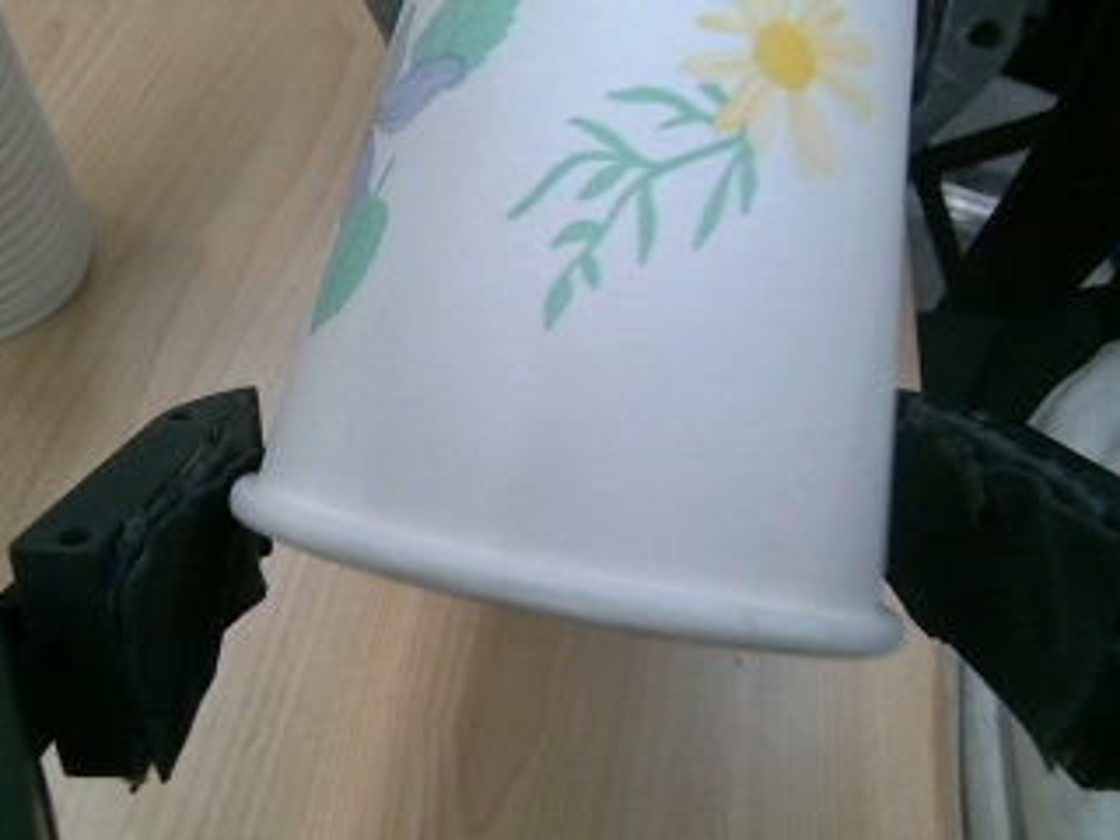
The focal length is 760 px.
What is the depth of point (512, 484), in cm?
6.3
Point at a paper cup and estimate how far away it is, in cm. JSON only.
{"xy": [582, 428], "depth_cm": 6.3}
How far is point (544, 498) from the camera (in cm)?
6.3
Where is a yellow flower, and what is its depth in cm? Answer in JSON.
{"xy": [796, 57], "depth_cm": 6.8}
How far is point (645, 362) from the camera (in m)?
0.063
